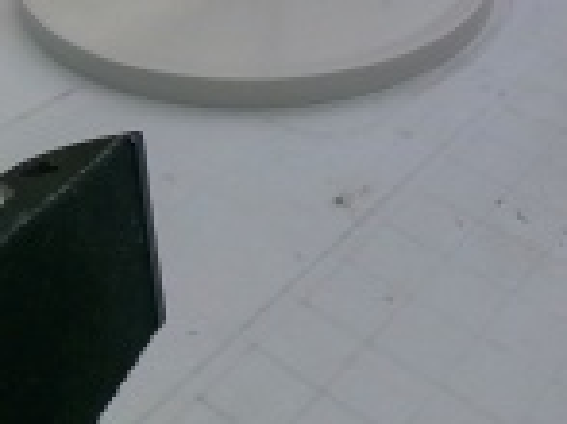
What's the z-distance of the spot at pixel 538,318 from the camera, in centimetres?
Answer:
23.7 cm.
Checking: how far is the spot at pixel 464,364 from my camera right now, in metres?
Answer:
0.228 m.
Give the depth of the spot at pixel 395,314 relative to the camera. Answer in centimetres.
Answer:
24.2 cm.
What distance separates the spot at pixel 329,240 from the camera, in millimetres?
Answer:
265 mm.
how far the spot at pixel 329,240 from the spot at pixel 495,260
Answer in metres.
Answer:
0.052 m.
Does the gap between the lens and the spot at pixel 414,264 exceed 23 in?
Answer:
No.
